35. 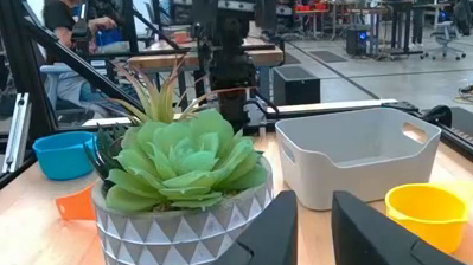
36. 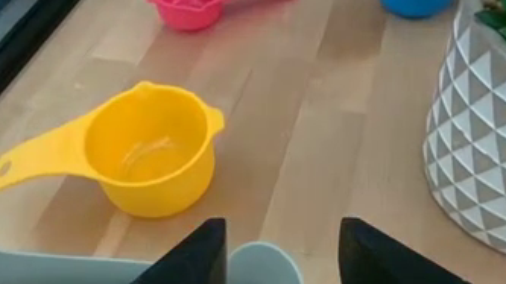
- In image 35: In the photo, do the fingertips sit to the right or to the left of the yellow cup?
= left
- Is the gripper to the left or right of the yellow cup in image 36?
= right
